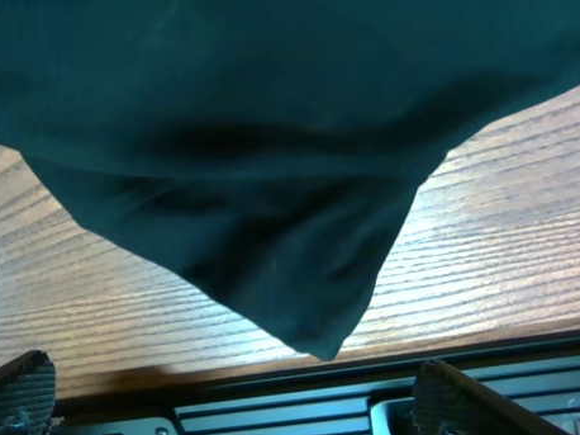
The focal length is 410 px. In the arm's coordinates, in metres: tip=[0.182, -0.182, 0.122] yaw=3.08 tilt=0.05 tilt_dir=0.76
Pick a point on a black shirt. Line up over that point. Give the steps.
Black shirt: pixel (248, 190)
Where the gripper would land: (245, 177)
Gap right in the picture ≈ 0.001 m
Gap up in the picture ≈ -0.008 m
Picture right, in the arm's axes = (cos(yaw), sin(yaw)) = (cos(3.08), sin(3.08)) = (-0.998, 0.062)
Picture up, in the arm's axes = (-sin(yaw), cos(yaw)) = (-0.062, -0.998)
Move = gap right × picture right + gap up × picture up = 0.001 × (-0.998, 0.062) + (-0.008) × (-0.062, -0.998) = (-0.001, 0.008) m
New position = tip + move = (0.182, -0.182) + (-0.001, 0.008) = (0.181, -0.174) m
Length of the move = √((-0.001)² + 0.008²) = 0.008 m
Lined up to begin with (within 0.02 m)? 0.008 < 0.02, so yes
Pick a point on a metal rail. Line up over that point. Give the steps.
Metal rail: pixel (338, 412)
Where the gripper would land: (245, 177)
Gap right in the picture ≈ 0.065 m
Gap up in the picture ≈ -0.161 m
Picture right, in the arm's axes = (cos(yaw), sin(yaw)) = (cos(3.08), sin(3.08)) = (-0.998, 0.062)
Picture up, in the arm's axes = (-sin(yaw), cos(yaw)) = (-0.062, -0.998)
Move = gap right × picture right + gap up × picture up = 0.065 × (-0.998, 0.062) + (-0.161) × (-0.062, -0.998) = (-0.055, 0.165) m
New position = tip + move = (0.182, -0.182) + (-0.055, 0.165) = (0.127, -0.017) m
Length of the move = √((-0.055)² + 0.165²) = 0.174 m
Lined up to begin with (within 0.02 m)? 0.174 ≥ 0.02, so no
